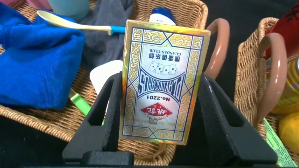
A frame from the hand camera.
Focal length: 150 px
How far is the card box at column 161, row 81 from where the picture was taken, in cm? 12.4 cm.
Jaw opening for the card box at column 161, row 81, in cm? 6.2 cm.
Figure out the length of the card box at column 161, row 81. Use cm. 10.0 cm.
